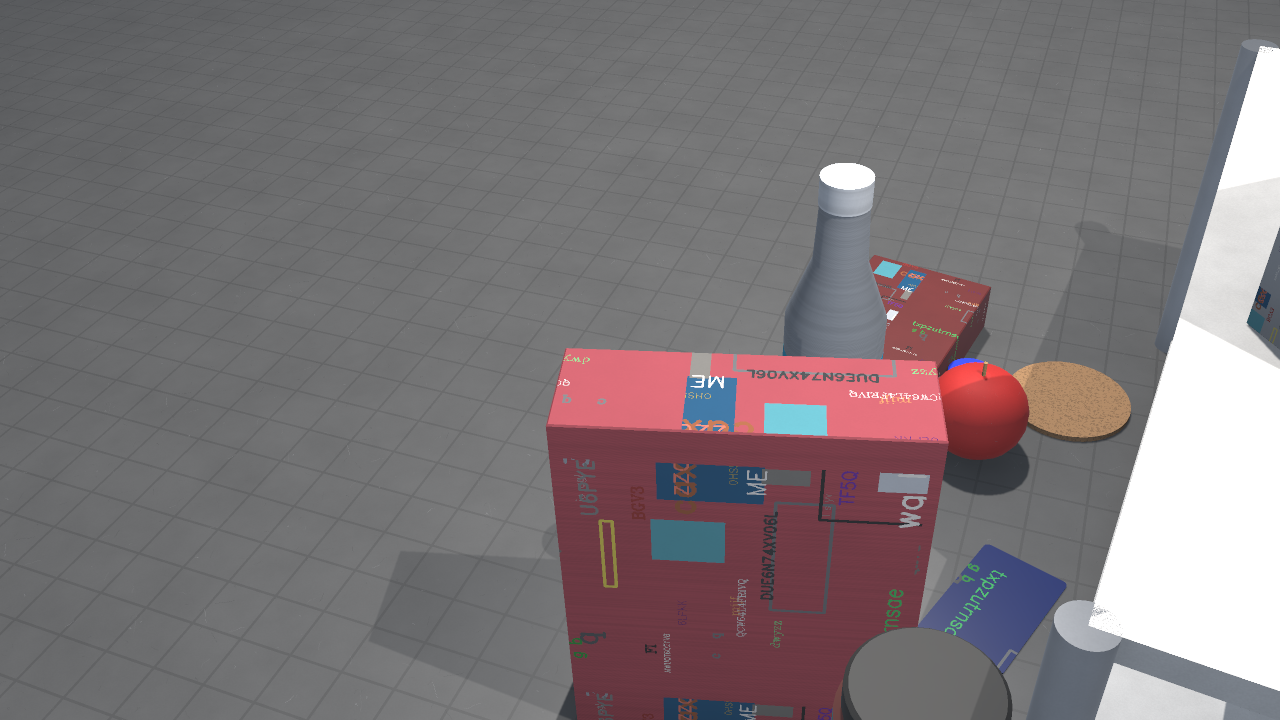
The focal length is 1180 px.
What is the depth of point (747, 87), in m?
1.27
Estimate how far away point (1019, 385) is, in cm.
77.7
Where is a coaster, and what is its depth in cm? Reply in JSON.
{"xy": [1073, 401], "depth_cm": 83.7}
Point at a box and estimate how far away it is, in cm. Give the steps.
Position in the image: (737, 525)
Edges: (557, 534), (932, 534)
Apparent size = 932 − 557 = 375 px
True size ≈ 17.2 cm
Depth = focal length × true size ÷ apparent size = 1180 × 17.2 ÷ 375 = 54.1 cm
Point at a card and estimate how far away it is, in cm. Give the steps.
Position in the image: (995, 604)
Edges: (956, 579), (1031, 633)
Apparent size = √((1031 − 956)² + (633 − 579)²) = 92 px
True size ≈ 5.3 cm
Depth = focal length × true size ÷ apparent size = 1180 × 5.3 ÷ 92 = 68.0 cm
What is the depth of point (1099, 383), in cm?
85.2
